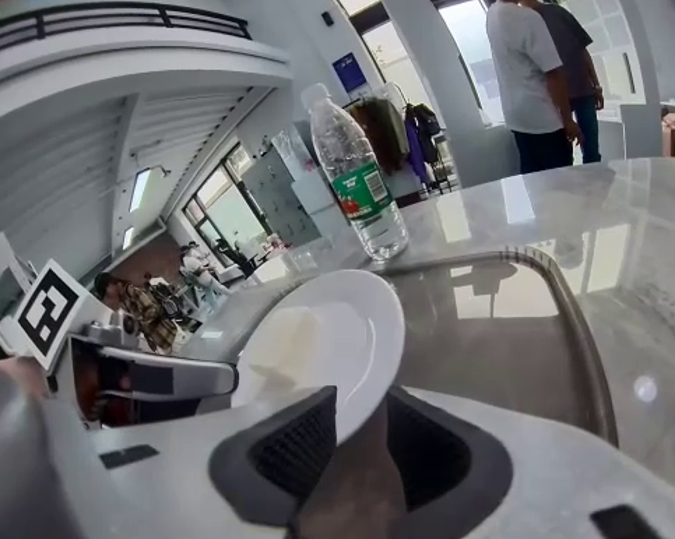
[request] Work out how far pixel (368, 91) is from pixel (485, 313). (Unit: centimeters)
[reply] 305 cm
[request] Is the separation between pixel (421, 291) and the camera under 7.9 cm? Write 1 for yes and 0 for no.
[reply] 0
[request] Is pixel (217, 111) less than 100 cm out from the lens? Write 1 for yes and 0 for no.
[reply] 0
[request] the depth at pixel (368, 91) in centimeters?
[reply] 216 cm
[request] Could you work out the distance between pixel (526, 196) and pixel (415, 112) in centimeters?
[reply] 249 cm
[request] How far do you reckon pixel (217, 111) is from pixel (365, 210) in centimeters?
[reply] 384 cm
